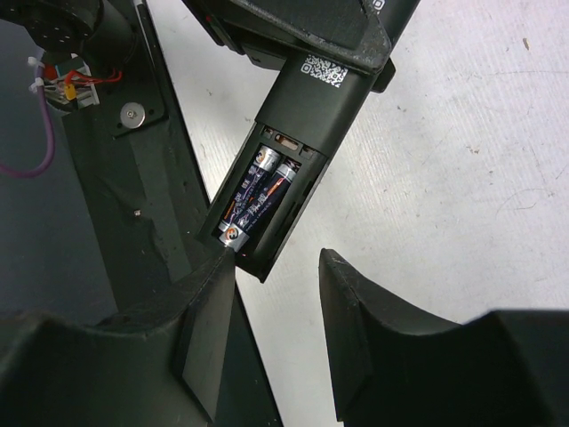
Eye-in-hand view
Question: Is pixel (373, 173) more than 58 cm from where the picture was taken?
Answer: No

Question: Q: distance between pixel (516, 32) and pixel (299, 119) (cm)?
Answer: 31.8

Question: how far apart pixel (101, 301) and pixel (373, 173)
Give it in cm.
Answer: 32.2

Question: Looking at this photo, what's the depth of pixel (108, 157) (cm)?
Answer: 38.9

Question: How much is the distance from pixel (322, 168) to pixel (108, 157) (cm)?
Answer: 32.4

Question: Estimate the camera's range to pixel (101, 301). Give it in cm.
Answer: 38.3

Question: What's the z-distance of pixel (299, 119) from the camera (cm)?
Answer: 14.6

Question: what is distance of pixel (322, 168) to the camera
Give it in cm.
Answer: 14.8

